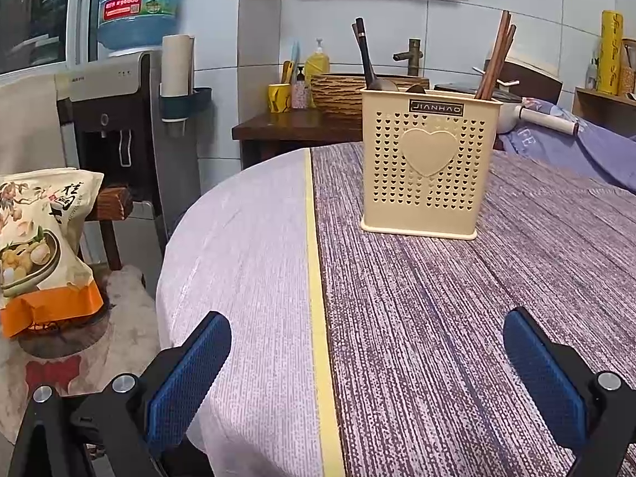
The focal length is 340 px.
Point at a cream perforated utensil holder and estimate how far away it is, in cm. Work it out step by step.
Position in the image: (428, 145)
Endpoints: (364, 158), (488, 168)
Span in pixels = sqrt((488 - 364)^2 + (168 - 158)^2) = 124 px
True span ≈ 13.0 cm
Distance = focal length * true span / span in pixels = 340 * 13.0 / 124 = 35.6 cm
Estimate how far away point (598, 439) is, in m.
0.046
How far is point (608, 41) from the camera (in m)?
0.981
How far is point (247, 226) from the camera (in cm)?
37.9
